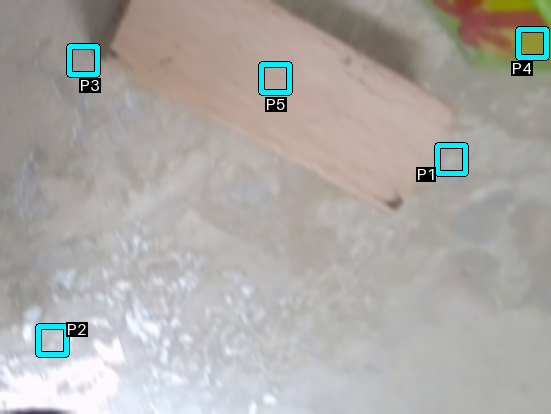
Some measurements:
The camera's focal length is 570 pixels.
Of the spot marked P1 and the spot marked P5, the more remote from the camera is the spot marked P1.
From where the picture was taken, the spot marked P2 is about 13.8 cm away.
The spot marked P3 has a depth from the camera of 12.4 cm.
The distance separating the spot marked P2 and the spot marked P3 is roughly 6.7 cm.
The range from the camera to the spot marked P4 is 13.9 cm.
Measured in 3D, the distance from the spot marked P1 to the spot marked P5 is 5.8 cm.
